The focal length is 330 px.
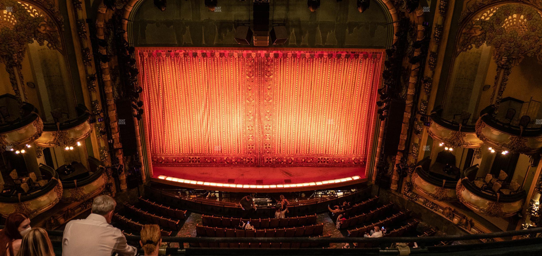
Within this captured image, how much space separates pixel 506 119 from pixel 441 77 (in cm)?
198

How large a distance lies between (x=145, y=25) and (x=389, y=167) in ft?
30.3

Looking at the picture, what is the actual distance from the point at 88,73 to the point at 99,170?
2884mm

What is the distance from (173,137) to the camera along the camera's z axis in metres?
12.6

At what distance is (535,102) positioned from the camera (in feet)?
28.0

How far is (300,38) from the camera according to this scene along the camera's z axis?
10.5 metres

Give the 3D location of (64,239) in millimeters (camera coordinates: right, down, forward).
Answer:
(-1816, 981, 2916)

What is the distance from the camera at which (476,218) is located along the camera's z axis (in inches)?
378

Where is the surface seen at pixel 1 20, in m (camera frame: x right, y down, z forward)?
(-6.51, -2.60, 8.02)

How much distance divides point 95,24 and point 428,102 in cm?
985

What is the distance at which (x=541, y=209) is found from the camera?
7848 millimetres

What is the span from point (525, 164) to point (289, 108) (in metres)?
7.22

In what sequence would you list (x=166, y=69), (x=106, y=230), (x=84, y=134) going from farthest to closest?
1. (x=166, y=69)
2. (x=84, y=134)
3. (x=106, y=230)

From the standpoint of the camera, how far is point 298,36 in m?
10.5

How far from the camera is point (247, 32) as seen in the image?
31.5 feet

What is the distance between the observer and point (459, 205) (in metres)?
9.99

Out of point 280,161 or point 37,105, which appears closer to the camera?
point 37,105

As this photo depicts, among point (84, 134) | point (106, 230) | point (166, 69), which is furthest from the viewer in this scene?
point (166, 69)

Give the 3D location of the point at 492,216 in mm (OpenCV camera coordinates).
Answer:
(5554, 2229, 8320)

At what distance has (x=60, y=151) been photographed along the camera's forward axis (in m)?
10.4

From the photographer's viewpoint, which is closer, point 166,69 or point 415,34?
point 415,34

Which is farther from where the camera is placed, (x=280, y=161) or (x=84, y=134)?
(x=280, y=161)

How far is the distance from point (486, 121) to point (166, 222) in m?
9.22
